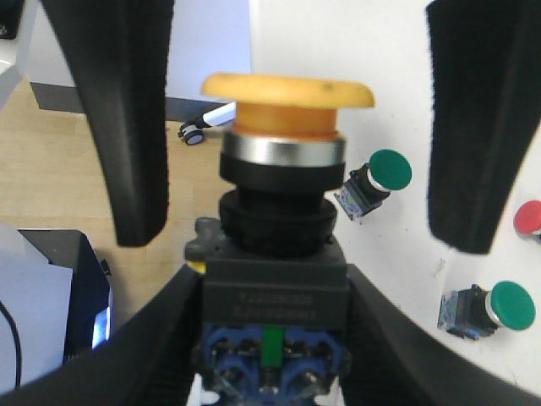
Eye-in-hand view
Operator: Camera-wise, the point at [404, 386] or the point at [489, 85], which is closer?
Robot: point at [404, 386]
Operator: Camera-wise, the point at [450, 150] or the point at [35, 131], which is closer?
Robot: point at [450, 150]
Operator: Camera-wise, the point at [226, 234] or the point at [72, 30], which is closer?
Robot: point at [72, 30]
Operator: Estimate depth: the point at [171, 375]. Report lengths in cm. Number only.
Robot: 7.7
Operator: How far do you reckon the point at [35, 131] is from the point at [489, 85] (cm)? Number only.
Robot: 122.7
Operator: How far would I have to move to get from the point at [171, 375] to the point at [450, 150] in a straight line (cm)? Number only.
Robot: 7.8
